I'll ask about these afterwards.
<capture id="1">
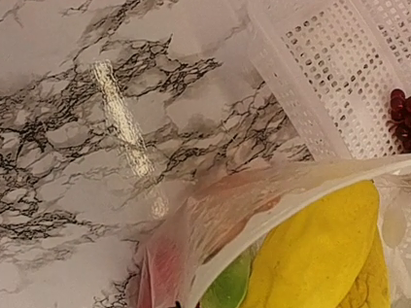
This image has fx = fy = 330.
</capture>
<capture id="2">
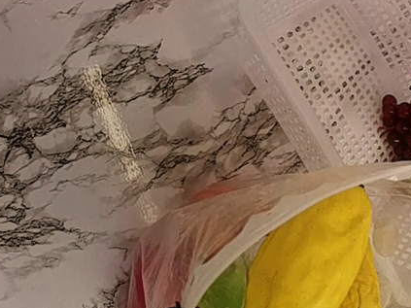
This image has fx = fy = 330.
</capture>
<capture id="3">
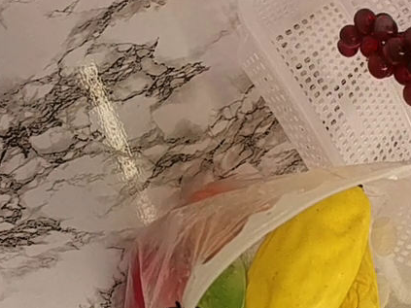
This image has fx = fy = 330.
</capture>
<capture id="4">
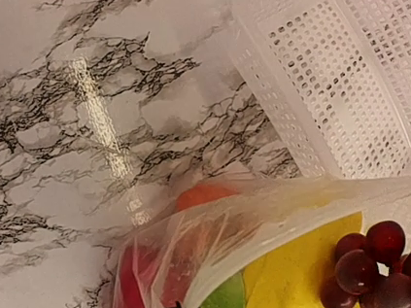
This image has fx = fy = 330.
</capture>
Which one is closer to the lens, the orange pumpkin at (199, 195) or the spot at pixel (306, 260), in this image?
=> The spot at pixel (306, 260) sits closer.
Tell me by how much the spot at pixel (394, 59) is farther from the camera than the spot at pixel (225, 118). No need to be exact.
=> Estimated 57 millimetres.
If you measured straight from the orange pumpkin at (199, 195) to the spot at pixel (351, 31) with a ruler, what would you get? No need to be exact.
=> Roughly 300 millimetres.
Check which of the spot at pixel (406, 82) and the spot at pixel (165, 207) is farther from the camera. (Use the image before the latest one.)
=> The spot at pixel (165, 207) is further away.
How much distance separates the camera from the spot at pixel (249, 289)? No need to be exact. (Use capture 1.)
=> It's roughly 167 millimetres from the lens.
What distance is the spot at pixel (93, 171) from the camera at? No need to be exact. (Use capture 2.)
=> It's 281 millimetres away.
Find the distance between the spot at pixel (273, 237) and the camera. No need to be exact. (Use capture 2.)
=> 171 millimetres from the camera.
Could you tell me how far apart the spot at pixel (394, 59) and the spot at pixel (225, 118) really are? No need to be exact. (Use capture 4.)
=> Around 255 millimetres.
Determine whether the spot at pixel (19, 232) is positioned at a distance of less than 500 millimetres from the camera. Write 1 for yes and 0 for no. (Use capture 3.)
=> 1
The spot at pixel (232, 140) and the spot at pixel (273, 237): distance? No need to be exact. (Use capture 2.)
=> ~164 millimetres
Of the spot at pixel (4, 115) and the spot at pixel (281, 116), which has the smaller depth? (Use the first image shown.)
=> That's the spot at pixel (4, 115).
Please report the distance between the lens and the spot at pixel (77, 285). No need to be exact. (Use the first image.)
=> Roughly 274 millimetres.
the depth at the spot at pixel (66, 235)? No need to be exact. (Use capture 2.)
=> 269 millimetres, roughly.
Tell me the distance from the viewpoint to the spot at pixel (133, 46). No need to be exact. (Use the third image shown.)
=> Estimated at 297 millimetres.
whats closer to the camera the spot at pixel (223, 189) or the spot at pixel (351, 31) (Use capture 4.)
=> The spot at pixel (223, 189) is closer to the camera.
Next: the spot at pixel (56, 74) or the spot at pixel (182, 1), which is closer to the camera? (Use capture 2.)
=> the spot at pixel (56, 74)
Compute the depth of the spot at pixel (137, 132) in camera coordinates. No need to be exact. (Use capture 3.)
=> That's 294 millimetres.
